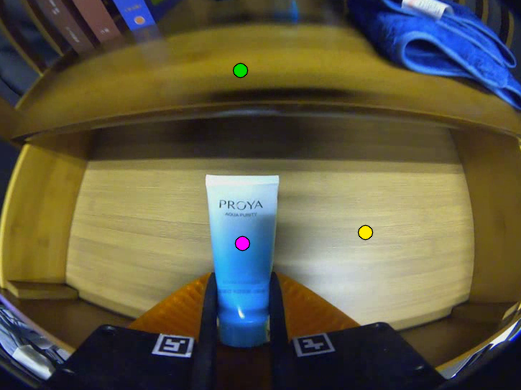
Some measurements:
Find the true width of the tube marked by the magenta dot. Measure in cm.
3.3 cm

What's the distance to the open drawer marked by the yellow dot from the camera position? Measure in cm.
19.5 cm

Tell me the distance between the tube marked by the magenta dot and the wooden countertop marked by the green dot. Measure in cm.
12.3 cm

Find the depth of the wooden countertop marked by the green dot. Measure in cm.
13.8 cm

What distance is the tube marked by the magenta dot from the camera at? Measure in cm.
11.8 cm

